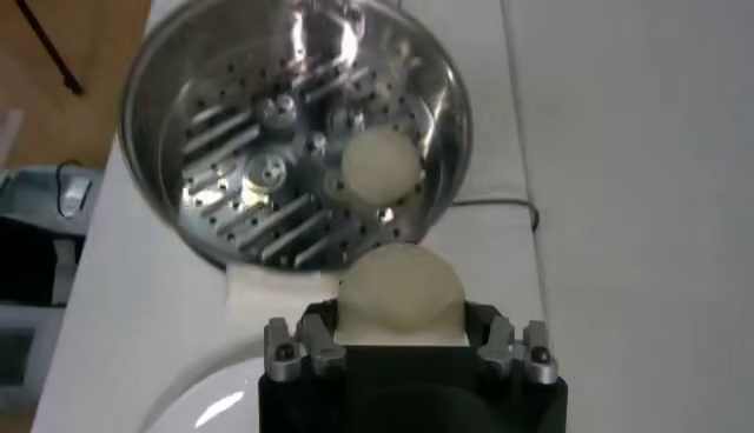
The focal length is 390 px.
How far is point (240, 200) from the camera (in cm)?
36.8
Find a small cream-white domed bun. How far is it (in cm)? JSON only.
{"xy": [381, 167], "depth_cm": 36.3}
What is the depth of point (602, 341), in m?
0.528
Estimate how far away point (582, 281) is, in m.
0.554
